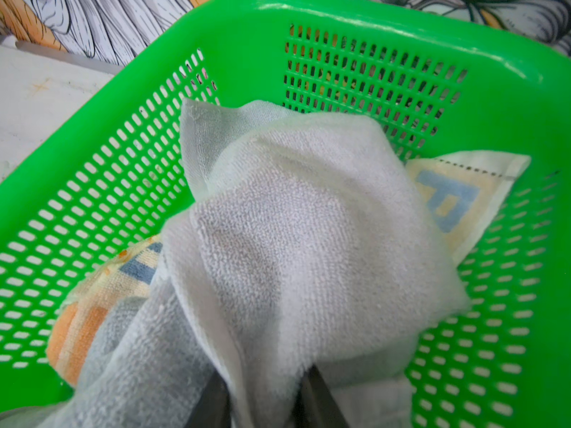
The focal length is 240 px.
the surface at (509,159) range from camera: 15.4 centimeters
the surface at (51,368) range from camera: 15.3 centimeters
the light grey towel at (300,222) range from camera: 10.6 centimeters
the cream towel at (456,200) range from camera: 17.1 centimeters
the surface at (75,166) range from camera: 13.9 centimeters
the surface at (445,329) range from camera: 13.9 centimeters
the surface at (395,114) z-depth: 20.2 centimeters
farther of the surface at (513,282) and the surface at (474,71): The surface at (474,71)
